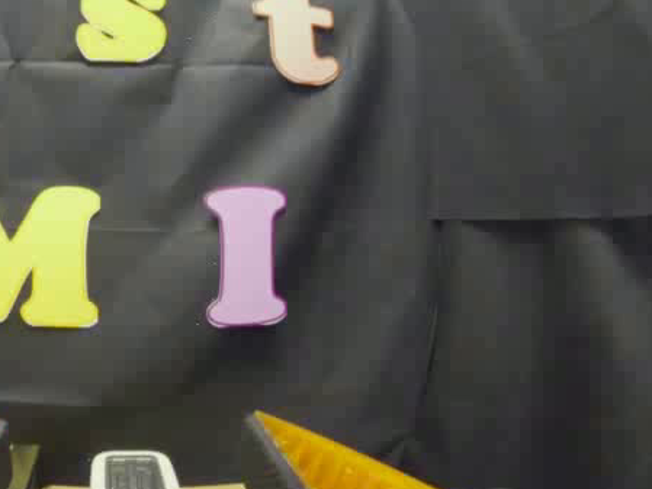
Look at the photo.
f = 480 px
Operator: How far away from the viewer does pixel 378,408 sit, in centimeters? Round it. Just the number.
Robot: 104
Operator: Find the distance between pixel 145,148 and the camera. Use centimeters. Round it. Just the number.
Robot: 83
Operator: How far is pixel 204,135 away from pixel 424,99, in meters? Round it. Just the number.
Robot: 0.57
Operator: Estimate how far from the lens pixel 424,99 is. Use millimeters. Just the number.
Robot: 1097
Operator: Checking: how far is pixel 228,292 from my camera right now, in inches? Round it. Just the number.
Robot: 35
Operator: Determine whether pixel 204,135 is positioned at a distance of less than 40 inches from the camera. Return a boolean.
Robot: True
